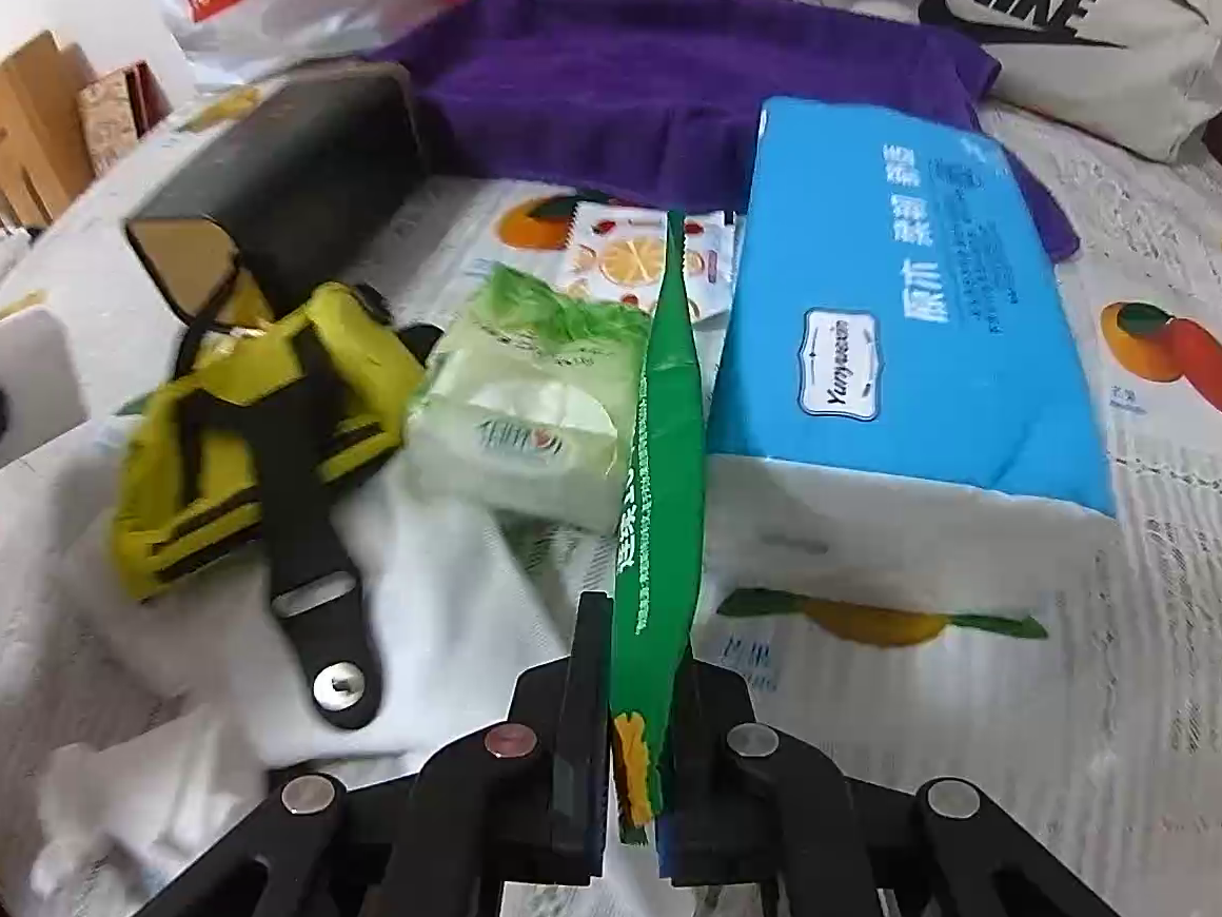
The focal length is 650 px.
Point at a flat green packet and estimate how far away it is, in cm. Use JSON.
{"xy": [661, 469], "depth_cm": 9.5}
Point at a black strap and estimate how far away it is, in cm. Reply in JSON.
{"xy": [260, 427], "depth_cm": 15.5}
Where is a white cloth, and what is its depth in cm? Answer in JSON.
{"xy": [450, 638], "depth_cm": 13.4}
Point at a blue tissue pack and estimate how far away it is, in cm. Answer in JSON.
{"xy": [903, 322], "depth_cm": 12.7}
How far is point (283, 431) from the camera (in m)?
0.154
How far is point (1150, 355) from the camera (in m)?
0.195
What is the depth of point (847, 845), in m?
0.057
